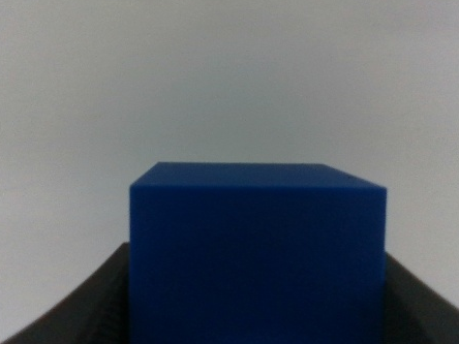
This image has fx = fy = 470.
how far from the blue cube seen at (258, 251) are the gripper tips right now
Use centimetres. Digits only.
1.0
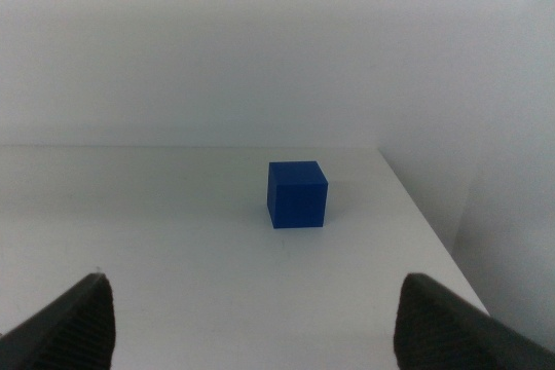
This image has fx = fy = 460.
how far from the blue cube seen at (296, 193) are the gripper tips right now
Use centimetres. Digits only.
33.8
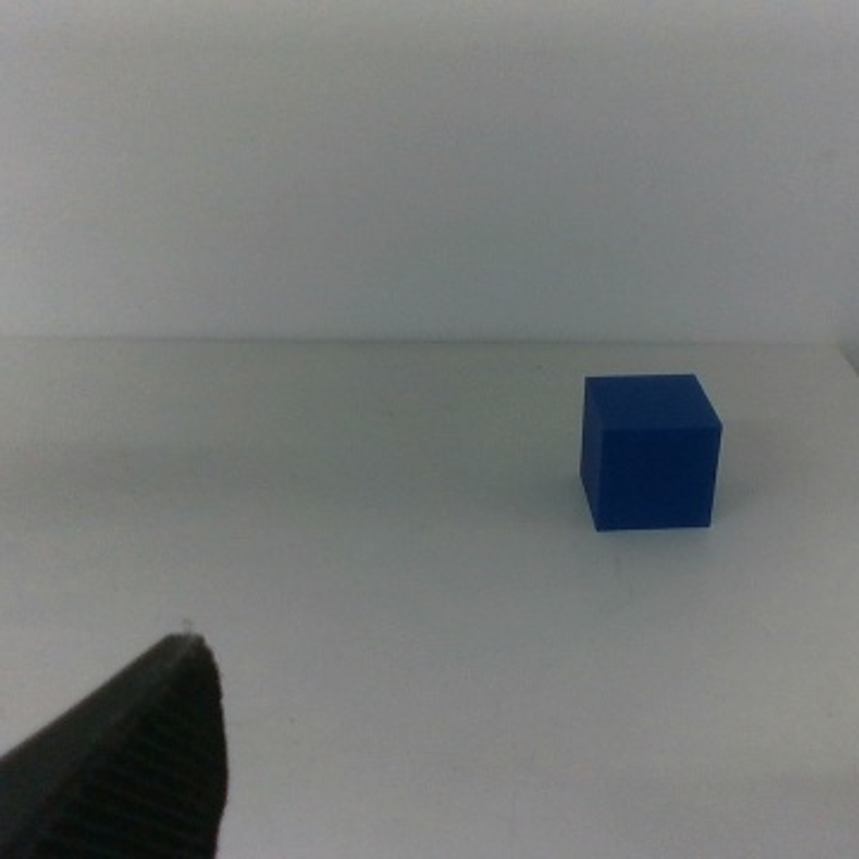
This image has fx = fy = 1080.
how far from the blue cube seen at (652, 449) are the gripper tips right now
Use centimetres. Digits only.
33.9
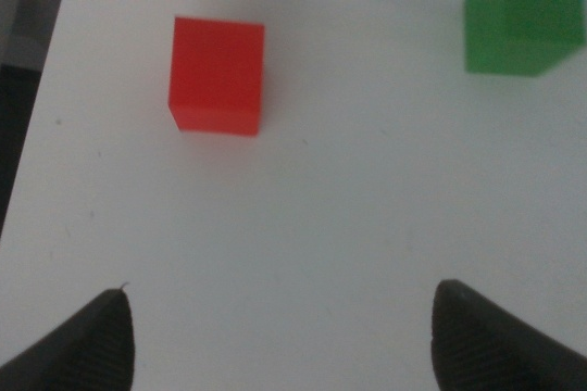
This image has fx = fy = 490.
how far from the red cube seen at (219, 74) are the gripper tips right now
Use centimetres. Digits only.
18.5
